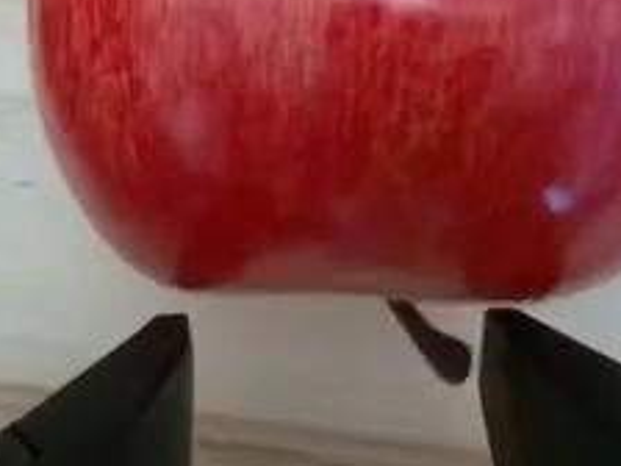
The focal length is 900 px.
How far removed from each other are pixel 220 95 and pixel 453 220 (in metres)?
0.024

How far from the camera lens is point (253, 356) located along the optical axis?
0.485ft

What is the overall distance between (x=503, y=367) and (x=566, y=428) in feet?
0.052

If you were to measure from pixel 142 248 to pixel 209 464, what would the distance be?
68 millimetres

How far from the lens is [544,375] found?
89 mm

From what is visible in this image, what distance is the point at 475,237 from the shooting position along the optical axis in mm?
85

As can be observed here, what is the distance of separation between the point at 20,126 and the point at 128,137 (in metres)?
0.076

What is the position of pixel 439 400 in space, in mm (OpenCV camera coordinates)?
(21, 27, 148)

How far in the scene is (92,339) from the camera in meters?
0.147

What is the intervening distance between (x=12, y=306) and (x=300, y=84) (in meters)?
0.089

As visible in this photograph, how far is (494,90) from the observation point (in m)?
0.077

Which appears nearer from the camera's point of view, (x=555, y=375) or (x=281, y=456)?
(x=555, y=375)

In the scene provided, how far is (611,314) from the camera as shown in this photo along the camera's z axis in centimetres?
15.0

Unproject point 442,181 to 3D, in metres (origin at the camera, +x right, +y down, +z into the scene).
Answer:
(0.011, -0.005, 0.080)

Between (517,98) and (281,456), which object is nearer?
(517,98)

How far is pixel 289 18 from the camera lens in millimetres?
75

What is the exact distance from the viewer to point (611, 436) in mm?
77

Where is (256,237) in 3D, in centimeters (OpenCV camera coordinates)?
(-0.5, 0.0, 8.4)

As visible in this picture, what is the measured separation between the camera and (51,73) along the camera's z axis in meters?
0.085
